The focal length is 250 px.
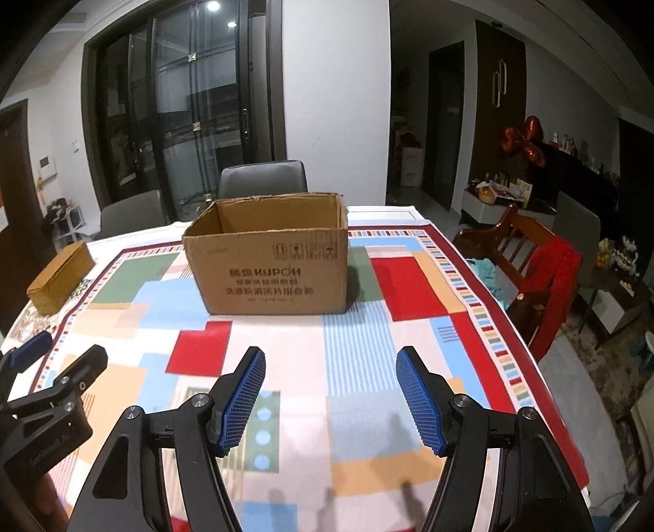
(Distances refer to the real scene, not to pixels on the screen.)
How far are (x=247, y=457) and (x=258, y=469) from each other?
0.020m

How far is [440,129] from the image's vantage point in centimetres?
253.2

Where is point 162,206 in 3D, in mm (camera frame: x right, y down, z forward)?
(-663, -296, 801)

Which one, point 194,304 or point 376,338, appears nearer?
point 376,338

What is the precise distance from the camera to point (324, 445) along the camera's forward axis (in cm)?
23.4

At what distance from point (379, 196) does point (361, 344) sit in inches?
52.14

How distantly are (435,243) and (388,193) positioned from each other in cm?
271.7

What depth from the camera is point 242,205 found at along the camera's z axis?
42.0 centimetres

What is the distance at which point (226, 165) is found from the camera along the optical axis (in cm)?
140.9

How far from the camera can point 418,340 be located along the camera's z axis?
349mm

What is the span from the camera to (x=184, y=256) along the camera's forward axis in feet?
1.842

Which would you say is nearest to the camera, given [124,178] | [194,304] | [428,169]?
[194,304]

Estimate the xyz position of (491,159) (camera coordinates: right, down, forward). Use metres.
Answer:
(1.624, -1.236, 1.943)

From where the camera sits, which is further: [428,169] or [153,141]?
[428,169]

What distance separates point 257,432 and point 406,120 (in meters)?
4.103

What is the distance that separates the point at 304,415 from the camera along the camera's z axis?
10.42 inches

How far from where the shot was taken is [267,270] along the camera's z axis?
335 mm
